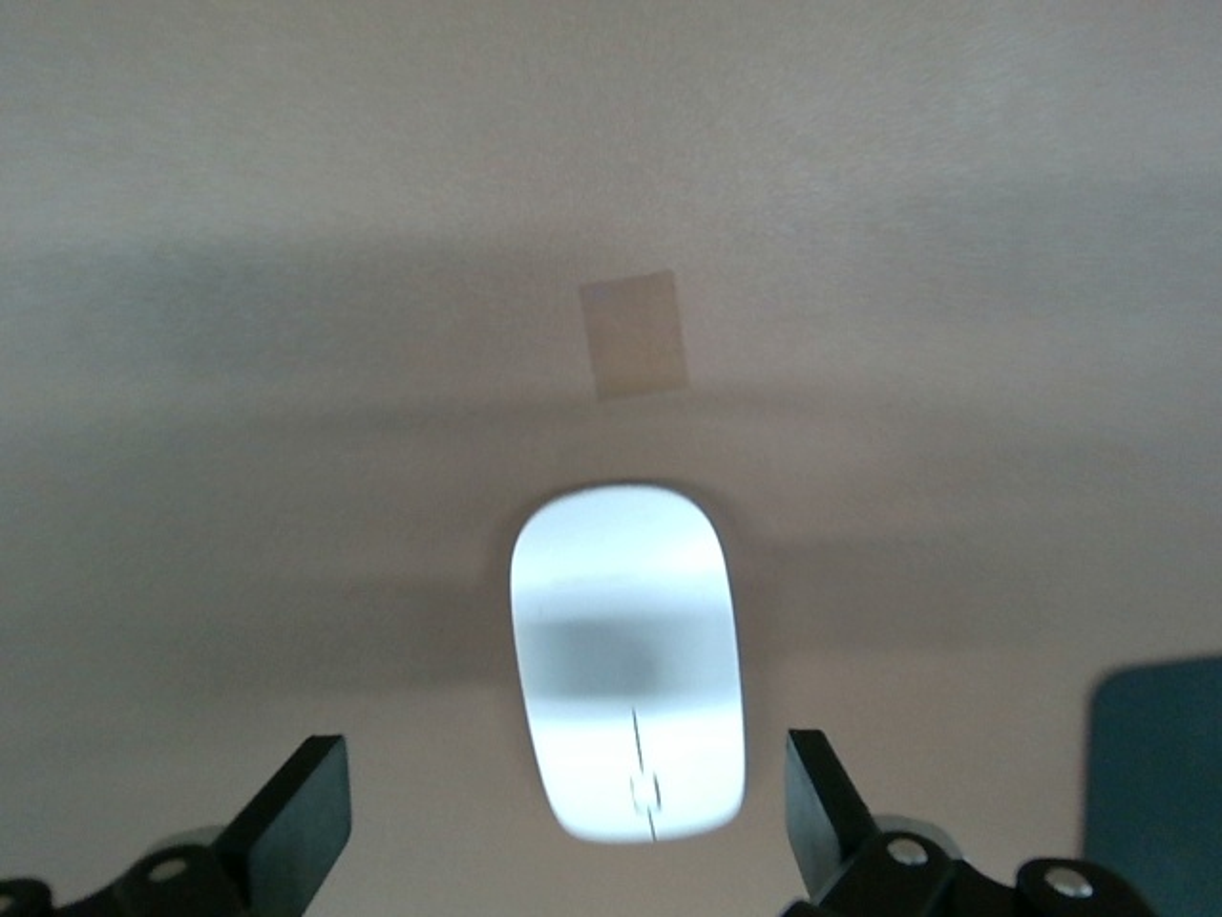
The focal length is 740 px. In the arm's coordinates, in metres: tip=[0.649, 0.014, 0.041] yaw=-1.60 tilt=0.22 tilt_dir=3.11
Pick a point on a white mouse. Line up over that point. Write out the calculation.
White mouse: pixel (621, 602)
Going straight down, the gripper lands at: (579, 642)
Gap right in the picture ≈ 0.012 m
Gap up in the picture ≈ 0.011 m
Picture right, in the arm's axes = (cos(yaw), sin(yaw)) = (cos(-1.60), sin(-1.60)) = (-0.029, -1.000)
Picture up, in the arm's axes = (-sin(yaw), cos(yaw)) = (1.000, -0.029)
Move = gap right × picture right + gap up × picture up = 0.012 × (-0.029, -1.000) + 0.011 × (1.000, -0.029) = (0.011, -0.012) m
Goal = tip + move = (0.649, 0.014) + (0.011, -0.012) = (0.660, 0.002) m
Distance to move = √(0.011² + (-0.012)²) = 0.016 m
Lined up to begin with (within 0.02 m)? 0.016 < 0.02, so yes
